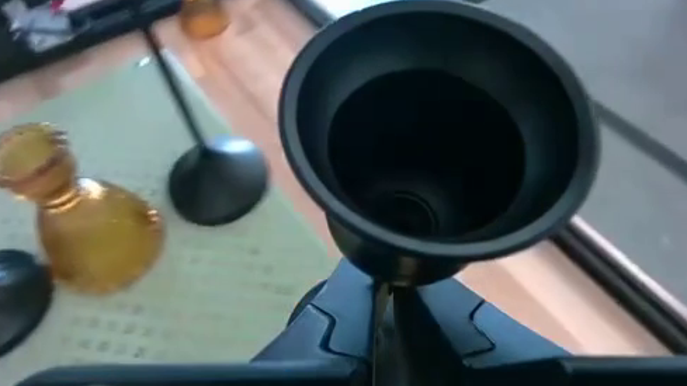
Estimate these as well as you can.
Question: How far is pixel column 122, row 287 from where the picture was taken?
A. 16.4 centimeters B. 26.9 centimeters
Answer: B

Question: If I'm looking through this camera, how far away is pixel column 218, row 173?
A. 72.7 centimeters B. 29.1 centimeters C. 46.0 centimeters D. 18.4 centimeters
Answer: B

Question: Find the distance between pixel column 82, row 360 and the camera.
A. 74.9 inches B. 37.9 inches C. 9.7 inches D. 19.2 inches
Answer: C

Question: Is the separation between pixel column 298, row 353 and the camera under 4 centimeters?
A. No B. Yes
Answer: A

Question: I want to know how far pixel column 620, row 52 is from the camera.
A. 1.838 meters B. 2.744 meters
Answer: A

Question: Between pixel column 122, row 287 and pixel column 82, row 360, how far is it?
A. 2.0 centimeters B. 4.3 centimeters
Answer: B

